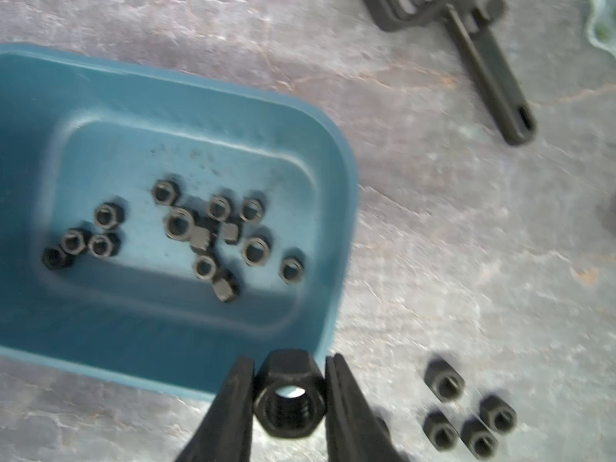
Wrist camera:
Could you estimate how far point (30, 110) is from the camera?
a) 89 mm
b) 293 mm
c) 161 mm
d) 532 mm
c
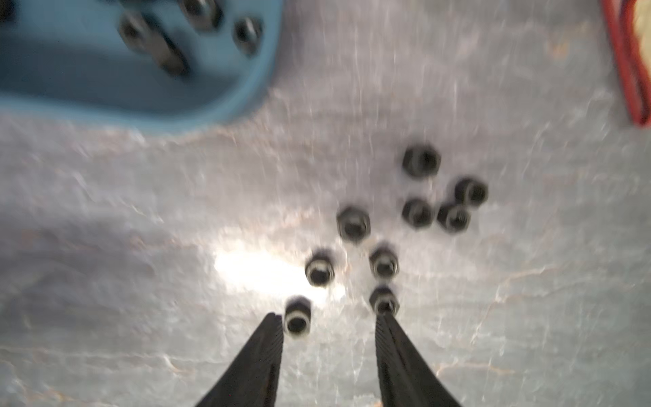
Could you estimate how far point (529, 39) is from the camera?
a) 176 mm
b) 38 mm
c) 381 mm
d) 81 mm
a
